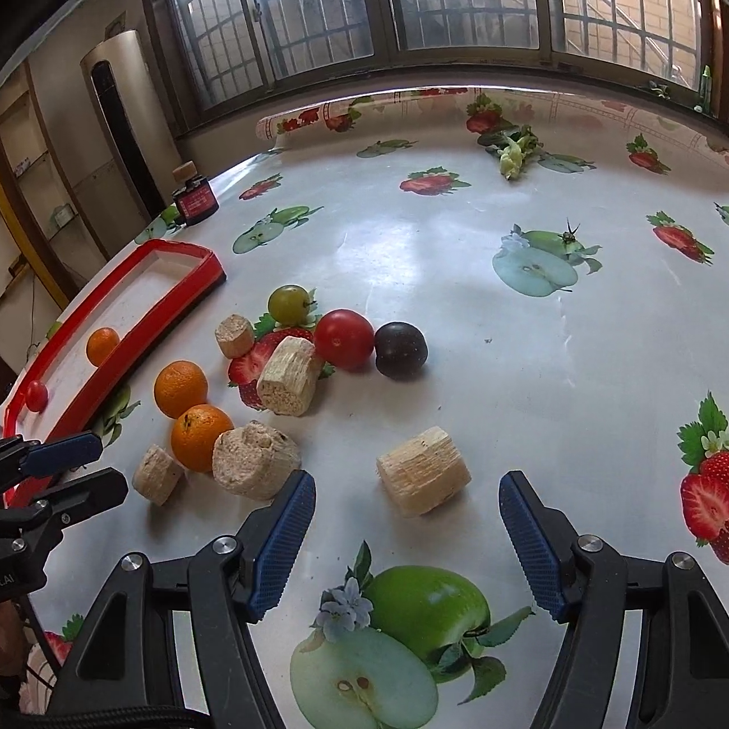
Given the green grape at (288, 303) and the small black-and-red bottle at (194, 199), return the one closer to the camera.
The green grape is closer.
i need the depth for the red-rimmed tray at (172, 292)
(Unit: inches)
Roughly 8.6 in from the viewpoint.
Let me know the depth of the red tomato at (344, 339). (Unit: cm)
It's roughly 16.5 cm from the lens.
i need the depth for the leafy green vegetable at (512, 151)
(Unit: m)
The leafy green vegetable at (512, 151) sits about 0.308 m away.
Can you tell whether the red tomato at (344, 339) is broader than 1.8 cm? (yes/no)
yes
